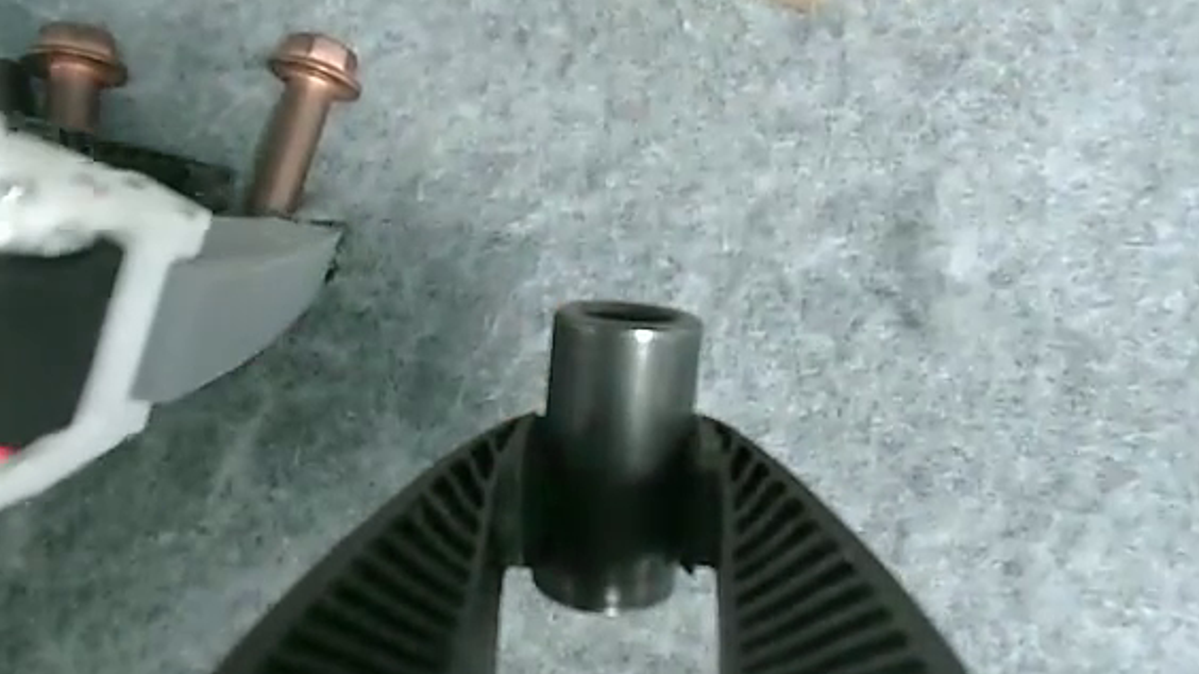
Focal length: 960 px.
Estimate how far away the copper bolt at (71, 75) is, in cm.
20.7
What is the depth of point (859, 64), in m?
0.232
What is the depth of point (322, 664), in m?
0.080
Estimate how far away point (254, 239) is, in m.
0.167
